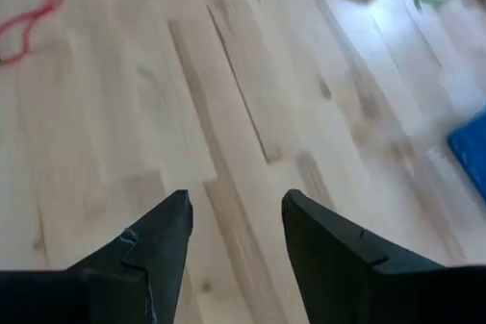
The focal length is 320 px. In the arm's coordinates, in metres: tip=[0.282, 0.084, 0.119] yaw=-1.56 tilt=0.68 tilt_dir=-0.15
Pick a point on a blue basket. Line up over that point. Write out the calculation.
Blue basket: pixel (484, 144)
Where the gripper would land: (203, 231)
Offset right in the picture: about 0.238 m
Offset up in the picture: about 0.071 m
Picture right, in the arm's axes = (cos(yaw), sin(yaw)) = (cos(-1.56), sin(-1.56)) = (0.011, -1.000)
Picture up, in the arm's axes = (-sin(yaw), cos(yaw)) = (1.000, 0.011)
Move = offset right * picture right + offset up * picture up = 0.238 * (0.011, -1.000) + 0.071 * (1.000, 0.011) = (0.074, -0.237) m
Target = tip + move = (0.282, 0.084) + (0.074, -0.237) = (0.356, -0.153) m
Length of the move = sqrt(0.074^2 + (-0.237)^2) = 0.248 m
Lined up before moving (within 0.02 m)? 0.248 >= 0.02, so no
